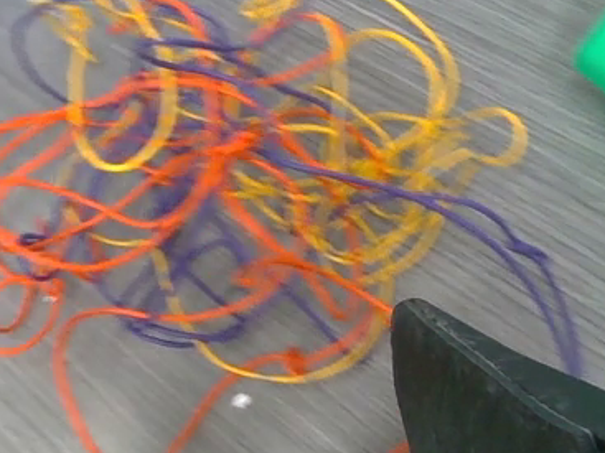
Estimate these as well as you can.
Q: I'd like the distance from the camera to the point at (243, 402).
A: It's roughly 9.2 inches from the lens.
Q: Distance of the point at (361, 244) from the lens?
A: It's about 9.7 inches away.
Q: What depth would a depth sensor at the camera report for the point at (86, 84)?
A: 11.1 inches, roughly.
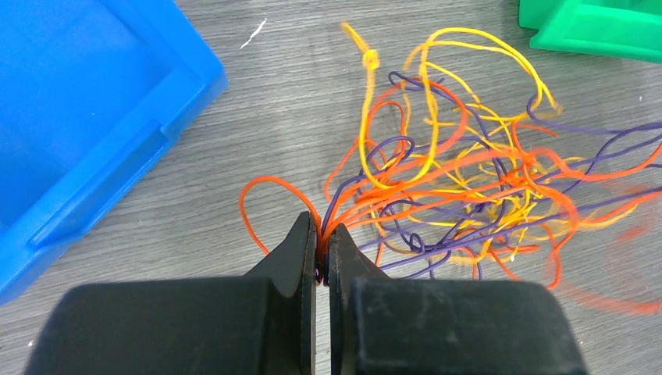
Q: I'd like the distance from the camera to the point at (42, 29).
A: It's roughly 7.3 inches from the lens.
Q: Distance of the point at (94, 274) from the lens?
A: It's about 7.7 inches away.
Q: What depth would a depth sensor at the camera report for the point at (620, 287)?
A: 10.8 inches, roughly.
